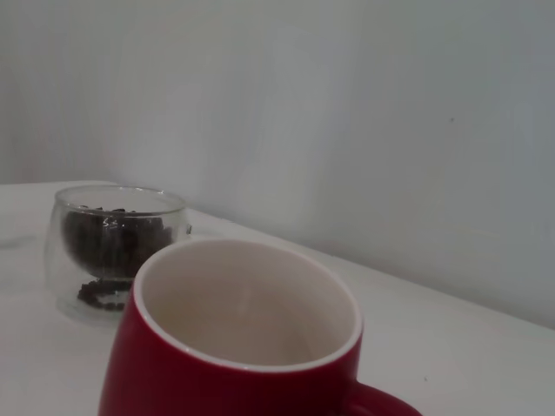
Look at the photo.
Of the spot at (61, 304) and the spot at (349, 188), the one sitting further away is the spot at (349, 188).
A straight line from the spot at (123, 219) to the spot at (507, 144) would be 0.31 meters long.
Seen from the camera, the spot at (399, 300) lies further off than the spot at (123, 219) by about 0.07 meters.
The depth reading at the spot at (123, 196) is 0.50 meters.
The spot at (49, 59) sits 0.85 meters from the camera.
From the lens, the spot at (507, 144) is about 0.44 meters away.
